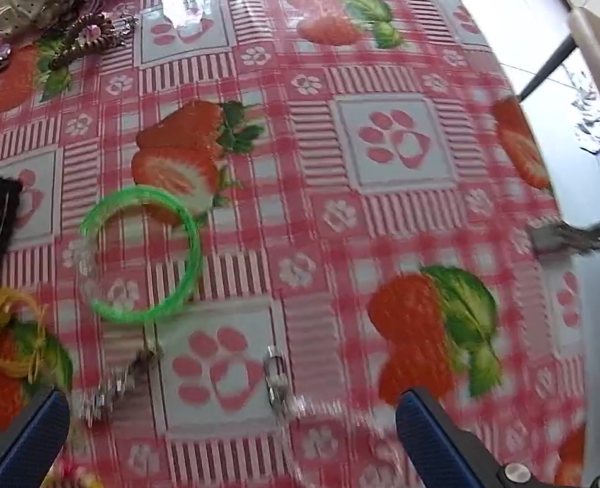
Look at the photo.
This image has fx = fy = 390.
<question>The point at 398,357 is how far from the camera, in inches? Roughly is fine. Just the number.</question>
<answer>8</answer>
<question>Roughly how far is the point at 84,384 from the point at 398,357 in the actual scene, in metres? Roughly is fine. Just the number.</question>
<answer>0.18</answer>
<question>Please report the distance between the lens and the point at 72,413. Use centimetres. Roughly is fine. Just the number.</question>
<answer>18</answer>
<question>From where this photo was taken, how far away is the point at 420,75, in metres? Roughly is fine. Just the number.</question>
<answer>0.26</answer>
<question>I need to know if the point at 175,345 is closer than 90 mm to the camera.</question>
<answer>Nope</answer>
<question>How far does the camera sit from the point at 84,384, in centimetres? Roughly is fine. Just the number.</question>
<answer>18</answer>
